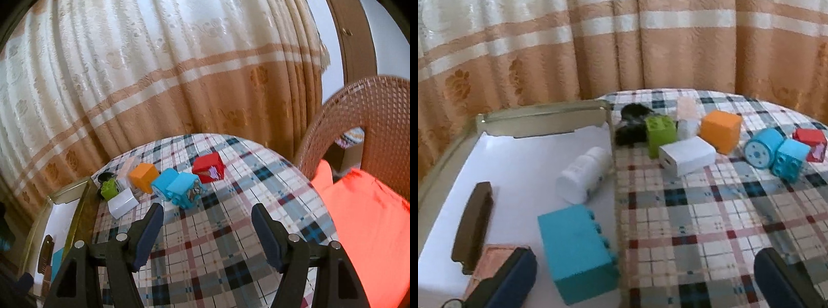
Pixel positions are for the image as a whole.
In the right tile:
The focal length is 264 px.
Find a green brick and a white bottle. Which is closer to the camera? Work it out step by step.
Green brick: at (660, 134), depth ≈ 29.3 cm
White bottle: at (582, 173), depth ≈ 22.6 cm
Depths: 22.6 < 29.3
Answer: white bottle
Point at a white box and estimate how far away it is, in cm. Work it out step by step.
Position in the image: (686, 158)
Edge pixels: (662, 164), (713, 147)
Size in pixels = √((713 - 662)² + (164 - 147)²) = 54 px
Real size ≈ 6.0 cm
Depth = focal length · real size / size in pixels = 264 · 6.0 / 54 = 29.3 cm
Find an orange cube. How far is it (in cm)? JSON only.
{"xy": [720, 131], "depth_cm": 29.4}
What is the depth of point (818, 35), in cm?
47.2
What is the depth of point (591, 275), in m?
0.150
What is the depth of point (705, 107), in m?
0.404
